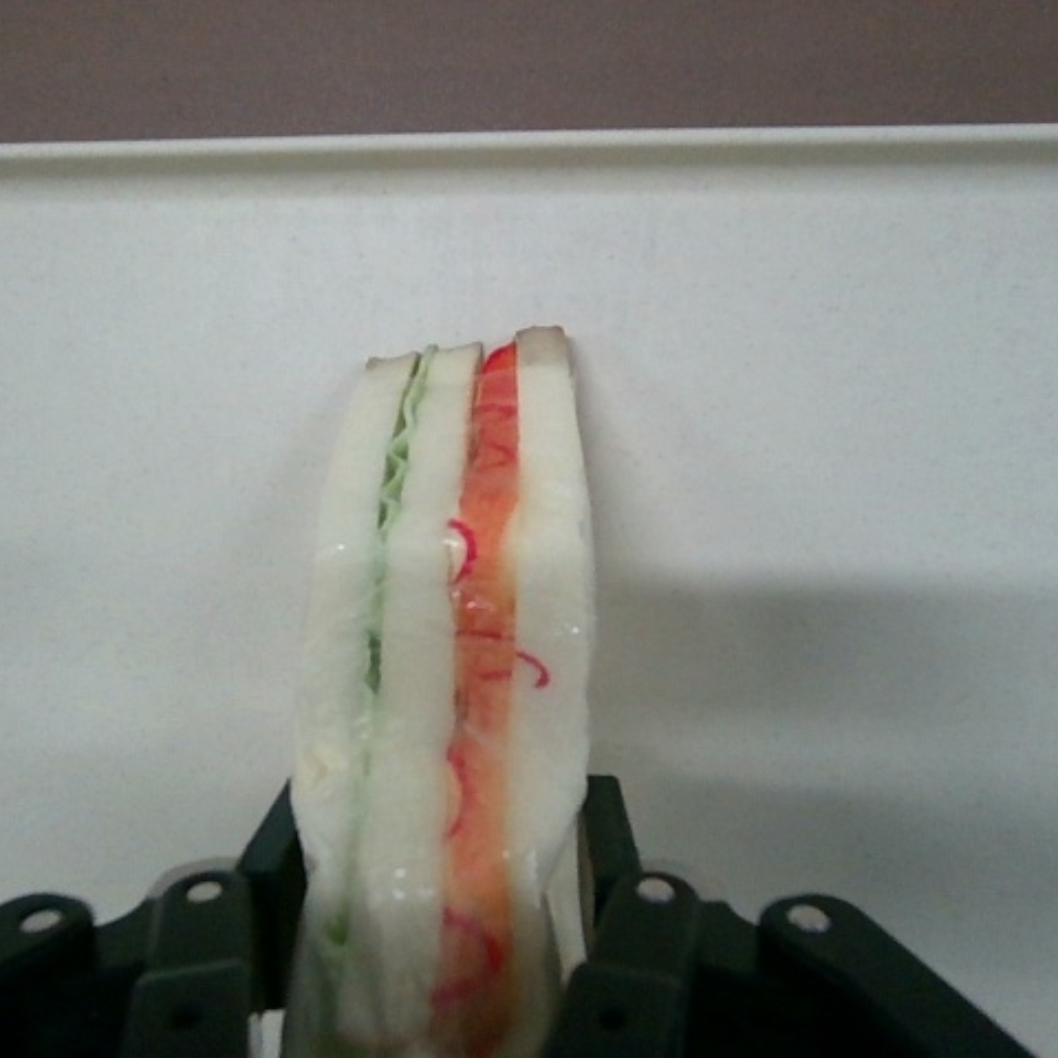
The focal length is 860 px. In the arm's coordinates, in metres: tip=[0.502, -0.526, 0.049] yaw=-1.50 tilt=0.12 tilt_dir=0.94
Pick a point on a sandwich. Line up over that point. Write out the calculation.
Sandwich: pixel (450, 706)
Going straight down, the gripper lands at: (458, 814)
Gap right in the image ≈ 0.003 m
Gap up in the image ≈ 0.029 m
Image right, in the arm's axes = (cos(yaw), sin(yaw)) = (cos(-1.50), sin(-1.50)) = (0.071, -0.997)
Image up, in the arm's axes = (-sin(yaw), cos(yaw)) = (0.997, 0.071)
Move = gap right × image right + gap up × image up = 0.003 × (0.071, -0.997) + 0.029 × (0.997, 0.071) = (0.029, -0.001) m
Goal = tip + move = (0.502, -0.526) + (0.029, -0.001) = (0.531, -0.527) m
Distance to move = √(0.029² + (-0.001)²) = 0.029 m
Lined up to begin with (within 0.02 m)? 0.029 ≥ 0.02, so no
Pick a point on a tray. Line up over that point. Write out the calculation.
Tray: pixel (913, 397)
Going straight down, the gripper lands at: (458, 814)
Gap right in the image ≈ 0.097 m
Gap up in the image ≈ 0.081 m
Image right, in the arm's axes = (cos(yaw), sin(yaw)) = (cos(-1.50), sin(-1.50)) = (0.071, -0.997)
Image up, in the arm's axes = (-sin(yaw), cos(yaw)) = (0.997, 0.071)
Move = gap right × image right + gap up × image up = 0.097 × (0.071, -0.997) + 0.081 × (0.997, 0.071) = (0.088, -0.091) m
Goal = tip + move = (0.502, -0.526) + (0.088, -0.091) = (0.590, -0.617) m
Distance to move = √(0.088² + (-0.091)²) = 0.127 m
Lined up to begin with (within 0.02 m)? 0.127 ≥ 0.02, so no
